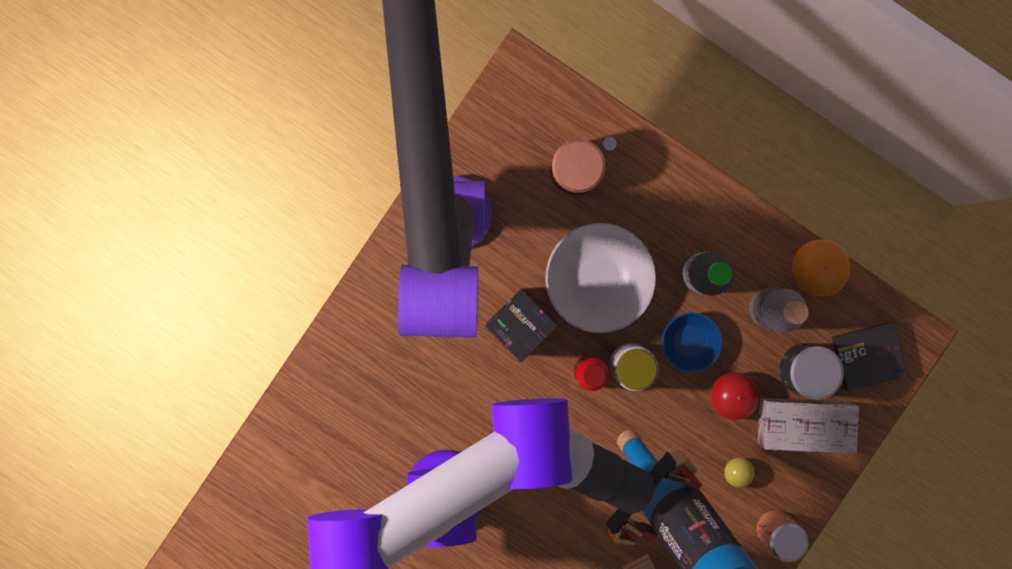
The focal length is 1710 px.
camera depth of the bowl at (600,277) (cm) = 247
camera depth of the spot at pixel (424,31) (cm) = 197
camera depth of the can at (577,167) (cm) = 236
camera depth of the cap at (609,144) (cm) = 246
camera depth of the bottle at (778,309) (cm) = 230
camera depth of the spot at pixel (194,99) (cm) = 307
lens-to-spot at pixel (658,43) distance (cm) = 307
